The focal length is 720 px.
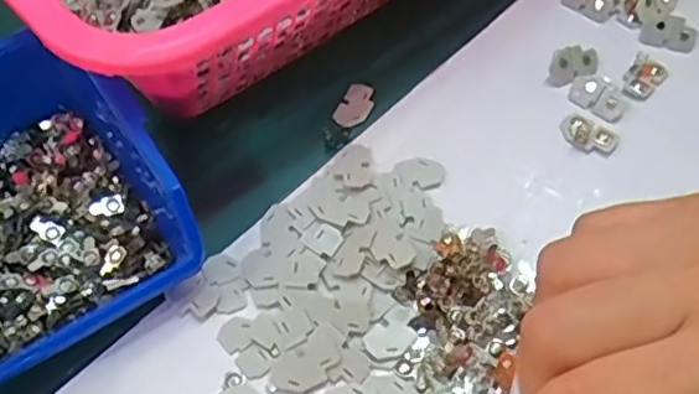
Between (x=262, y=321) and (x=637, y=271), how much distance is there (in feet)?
0.50

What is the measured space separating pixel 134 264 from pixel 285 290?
6.9cm

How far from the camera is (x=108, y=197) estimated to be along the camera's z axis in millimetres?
322

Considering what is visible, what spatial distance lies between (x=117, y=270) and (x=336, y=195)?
99 mm

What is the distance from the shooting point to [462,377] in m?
0.28

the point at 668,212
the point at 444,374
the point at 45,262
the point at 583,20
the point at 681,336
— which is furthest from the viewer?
the point at 583,20

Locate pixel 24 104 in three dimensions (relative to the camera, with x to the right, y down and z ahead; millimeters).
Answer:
(-159, -45, 352)

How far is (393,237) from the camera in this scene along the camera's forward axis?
0.31 m

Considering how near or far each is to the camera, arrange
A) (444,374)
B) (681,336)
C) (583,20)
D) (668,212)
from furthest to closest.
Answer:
(583,20), (444,374), (668,212), (681,336)

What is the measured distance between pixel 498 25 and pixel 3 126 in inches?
9.89

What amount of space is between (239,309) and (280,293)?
0.02 m

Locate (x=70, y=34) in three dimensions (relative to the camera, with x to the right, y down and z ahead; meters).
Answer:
(-0.109, -0.064, 0.281)

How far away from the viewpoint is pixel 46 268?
0.31 metres

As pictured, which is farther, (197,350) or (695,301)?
(197,350)

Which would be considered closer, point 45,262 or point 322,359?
point 322,359

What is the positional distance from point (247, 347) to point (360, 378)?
4.6 cm

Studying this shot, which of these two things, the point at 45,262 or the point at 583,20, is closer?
the point at 45,262

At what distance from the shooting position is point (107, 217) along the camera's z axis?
1.040 ft

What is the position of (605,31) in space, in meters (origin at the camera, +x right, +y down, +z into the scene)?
(0.135, -0.087, 0.378)

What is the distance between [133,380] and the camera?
281mm

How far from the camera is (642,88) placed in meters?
0.35

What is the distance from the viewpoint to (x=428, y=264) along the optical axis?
11.81 inches

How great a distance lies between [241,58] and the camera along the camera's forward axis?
1.138 feet
